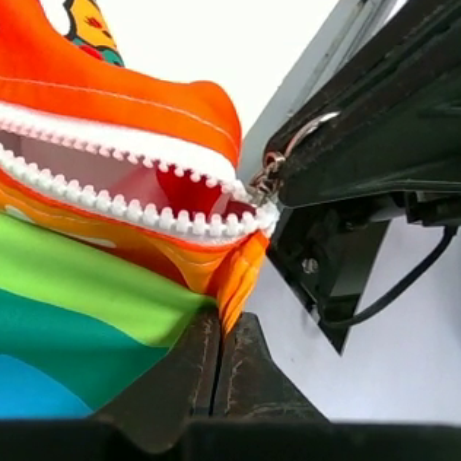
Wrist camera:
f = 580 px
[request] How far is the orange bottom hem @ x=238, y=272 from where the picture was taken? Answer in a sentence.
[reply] The orange bottom hem @ x=238, y=272 has a depth from the camera of 13.1 cm.
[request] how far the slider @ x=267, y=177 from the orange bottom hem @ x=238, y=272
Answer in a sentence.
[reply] distance from the slider @ x=267, y=177 to the orange bottom hem @ x=238, y=272 is roughly 2.3 cm
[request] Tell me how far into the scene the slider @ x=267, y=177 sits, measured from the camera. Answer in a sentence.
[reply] The slider @ x=267, y=177 is at a depth of 13.4 cm.
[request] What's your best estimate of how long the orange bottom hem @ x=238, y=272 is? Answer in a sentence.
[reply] A ruler laid along the orange bottom hem @ x=238, y=272 would read about 2.0 cm.
